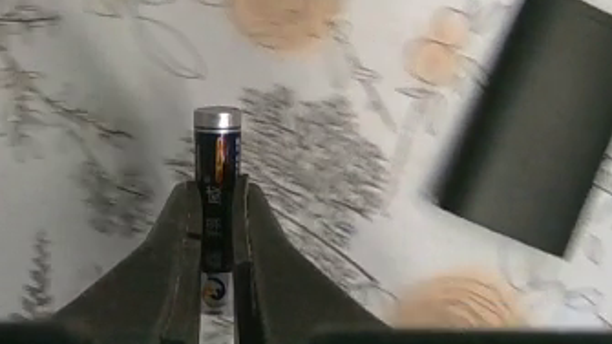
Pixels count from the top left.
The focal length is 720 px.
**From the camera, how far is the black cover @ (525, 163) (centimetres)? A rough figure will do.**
18 centimeters

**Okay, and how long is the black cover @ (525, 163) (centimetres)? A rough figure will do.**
6 centimeters

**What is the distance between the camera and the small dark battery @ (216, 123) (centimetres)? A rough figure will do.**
14 centimeters

